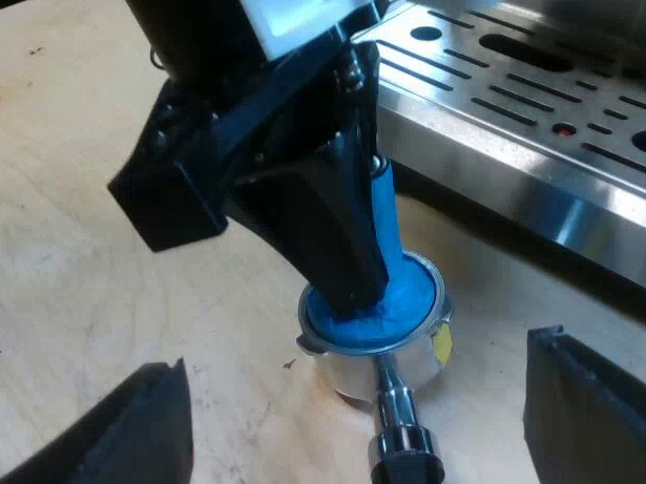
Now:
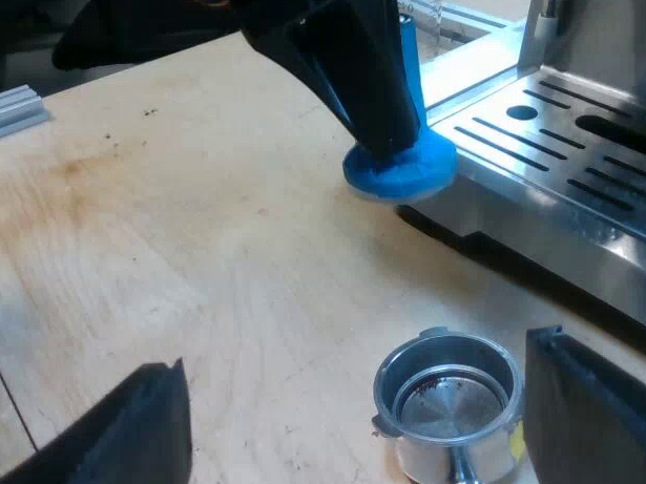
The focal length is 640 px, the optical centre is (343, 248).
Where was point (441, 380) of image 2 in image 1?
hidden
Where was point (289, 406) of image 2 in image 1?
[196, 346]
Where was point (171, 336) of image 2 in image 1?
[66, 284]
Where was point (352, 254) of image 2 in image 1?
hidden
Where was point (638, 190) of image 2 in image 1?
[540, 105]
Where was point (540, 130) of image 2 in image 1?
[444, 50]
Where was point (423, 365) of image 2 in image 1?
hidden
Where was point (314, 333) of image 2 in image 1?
[221, 271]
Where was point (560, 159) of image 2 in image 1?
[464, 78]
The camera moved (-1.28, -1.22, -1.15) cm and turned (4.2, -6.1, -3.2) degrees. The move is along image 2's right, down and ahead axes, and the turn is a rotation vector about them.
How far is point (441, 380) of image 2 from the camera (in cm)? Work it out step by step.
In image 1: hidden, so can't triangulate
Depth ≈ 28.6 cm
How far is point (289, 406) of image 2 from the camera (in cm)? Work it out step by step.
In image 1: (196, 346)
Lens distortion: small
With the camera's turn undone = (196, 346) rotated by (-4.2, 6.1, 3.2) degrees = (258, 386)
Parallax in x = 258 - 289 = -31 px
Pixels from centre = 258 - 343 = -85 px
Depth = (focal length · move right - pixels from centre · move ahead) / parallax = (640 · (-1.28) - (-85) · (-1.15)) / (-31) = (-819.2 - 97.75) / (-31) = -916.95 / (-31) = 29.6 cm
